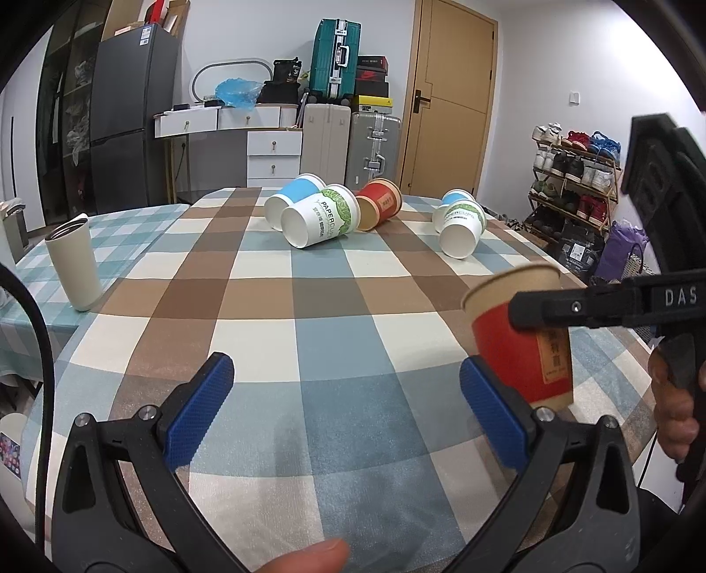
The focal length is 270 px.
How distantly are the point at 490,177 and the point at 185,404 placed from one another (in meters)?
3.26

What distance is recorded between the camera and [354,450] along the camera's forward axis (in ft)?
0.44

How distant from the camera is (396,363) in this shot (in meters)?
0.20

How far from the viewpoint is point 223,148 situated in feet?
6.26

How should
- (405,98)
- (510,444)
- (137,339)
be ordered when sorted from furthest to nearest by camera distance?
(405,98) → (137,339) → (510,444)

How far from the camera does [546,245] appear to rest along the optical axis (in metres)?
1.60

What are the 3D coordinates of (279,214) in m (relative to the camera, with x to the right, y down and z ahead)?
(-0.098, -0.098, 0.382)

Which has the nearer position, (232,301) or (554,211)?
(232,301)

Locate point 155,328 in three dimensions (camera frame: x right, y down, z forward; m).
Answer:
(-0.166, 0.040, 0.191)

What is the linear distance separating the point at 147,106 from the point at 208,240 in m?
1.97

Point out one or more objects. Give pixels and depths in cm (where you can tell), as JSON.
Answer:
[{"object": "checked tablecloth", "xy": [283, 335], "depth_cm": 21.2}, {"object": "beige tumbler", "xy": [73, 262]}, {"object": "red cup", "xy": [521, 348], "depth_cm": 12.1}]

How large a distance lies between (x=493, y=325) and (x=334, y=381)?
11.0cm

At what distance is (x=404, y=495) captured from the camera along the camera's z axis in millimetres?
110

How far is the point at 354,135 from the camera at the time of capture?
1643 millimetres

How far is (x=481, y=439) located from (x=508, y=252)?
1.315ft

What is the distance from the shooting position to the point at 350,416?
155mm

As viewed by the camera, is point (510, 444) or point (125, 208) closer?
point (510, 444)

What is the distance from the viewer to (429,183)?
8.336ft
